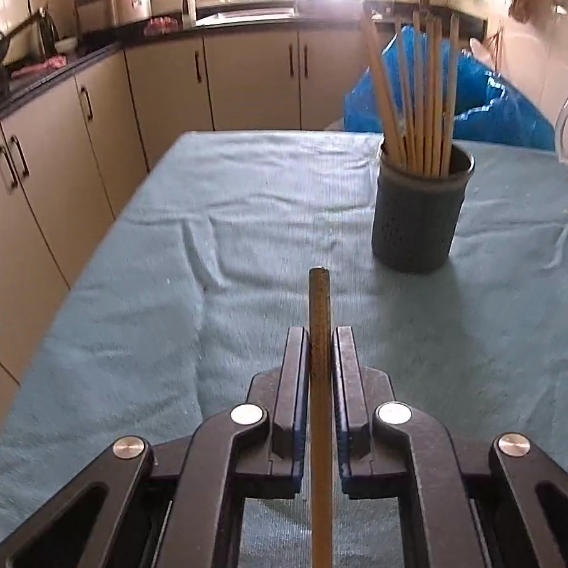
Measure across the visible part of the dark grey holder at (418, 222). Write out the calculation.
Real span ≈ 7.1 cm
Edges: (375, 203), (459, 212)
Span in pixels = √((459 - 375)² + (212 - 203)²) = 84 px
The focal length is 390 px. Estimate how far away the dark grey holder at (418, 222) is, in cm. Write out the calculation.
Depth = focal length × real span / span in pixels = 390 × 7.1 / 84 = 33.0 cm
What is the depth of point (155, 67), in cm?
134.7
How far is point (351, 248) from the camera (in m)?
0.36
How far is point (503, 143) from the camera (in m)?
0.62
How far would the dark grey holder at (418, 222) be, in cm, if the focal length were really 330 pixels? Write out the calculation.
Depth = focal length × real span / span in pixels = 330 × 7.1 / 84 = 27.9 cm
